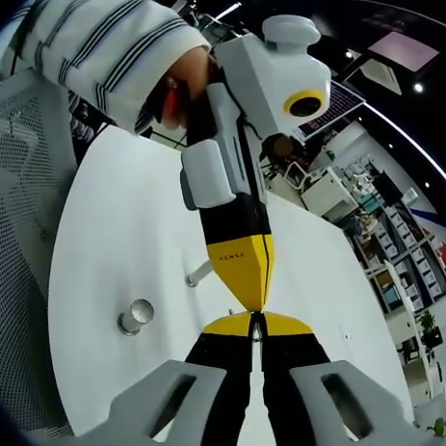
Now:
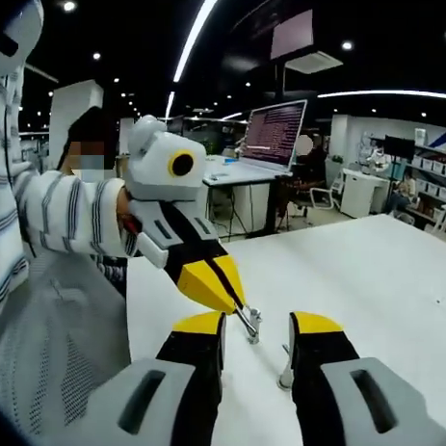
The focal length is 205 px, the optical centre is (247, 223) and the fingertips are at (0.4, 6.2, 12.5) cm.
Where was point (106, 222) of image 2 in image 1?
[142, 71]
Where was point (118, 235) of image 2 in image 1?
[144, 98]
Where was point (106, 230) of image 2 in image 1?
[133, 82]
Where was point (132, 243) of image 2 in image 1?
[148, 117]
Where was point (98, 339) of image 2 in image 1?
[31, 197]
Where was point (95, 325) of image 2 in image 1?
[34, 180]
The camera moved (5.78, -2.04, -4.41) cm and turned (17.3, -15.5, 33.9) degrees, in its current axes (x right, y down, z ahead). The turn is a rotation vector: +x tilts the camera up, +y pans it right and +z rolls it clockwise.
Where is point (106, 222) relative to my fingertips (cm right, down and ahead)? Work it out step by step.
Match in image 1: (142, 71)
Lens distortion: too large to triangulate
Estimated depth ≈ 19.3 cm
Right of the camera ≈ -16.0 cm
Down from the camera ≈ -0.2 cm
From the fingertips = (right, down, depth) - fingertips = (-16.0, -0.2, 19.3) - (0.4, 6.2, 12.5) = (-16.4, -6.4, 6.8) cm
Is that point where the fingertips would close? no
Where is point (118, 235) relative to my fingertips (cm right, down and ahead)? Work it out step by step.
Match in image 1: (144, 98)
Lens distortion: too large to triangulate
Estimated depth ≈ 20.0 cm
Right of the camera ≈ -14.7 cm
Down from the camera ≈ 1.3 cm
From the fingertips = (right, down, depth) - fingertips = (-14.7, 1.3, 20.0) - (0.4, 6.2, 12.5) = (-15.1, -4.9, 7.5) cm
Is that point where the fingertips would close? no
